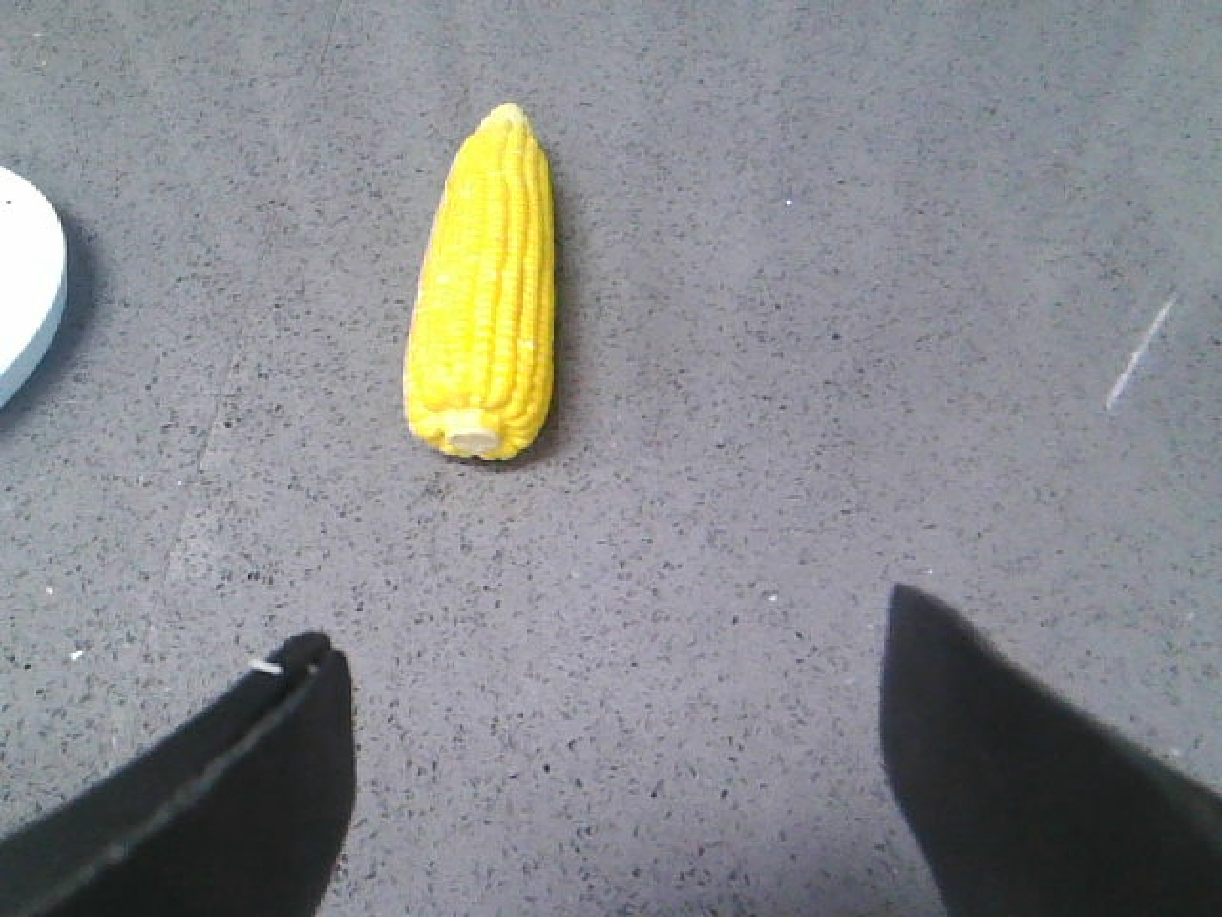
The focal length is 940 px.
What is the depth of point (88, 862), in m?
0.07
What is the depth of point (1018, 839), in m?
0.09
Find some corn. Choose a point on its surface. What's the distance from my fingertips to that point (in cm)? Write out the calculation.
Where the fingertips would meet: at (629, 694), depth ≈ 11.7 cm
Corn: at (478, 363), depth ≈ 31.2 cm
Ahead = object depth - fingertip depth = 31.2 - 11.7 = 19.5 cm
Right of the fingertips ≈ -4.5 cm
Down from the fingertips ≈ -5.6 cm
Total distance = √(ahead² + right² + down²) = √(19.5² + (-4.5)² + (-5.6)²) = 20.8 cm
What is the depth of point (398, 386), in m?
0.36
